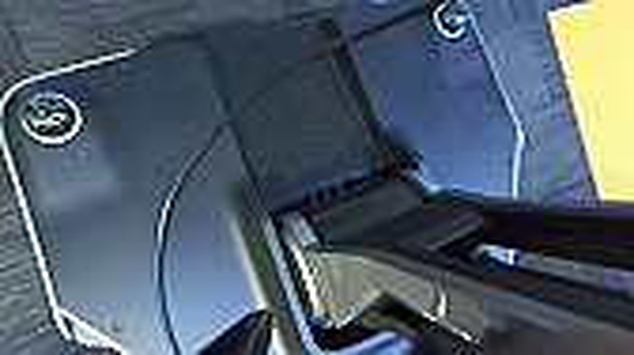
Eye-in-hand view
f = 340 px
Compute the depth of the point at (609, 213) in camera coordinates.
178mm.
Next, the distance between the point at (201, 300) and the point at (303, 35).
396mm.
For this image, determine the depth of the point at (601, 122).
1042mm.
Say the depth of the point at (201, 300).
378mm.
Estimate the distance that separates the point at (571, 254) and the point at (609, 213).
39mm.
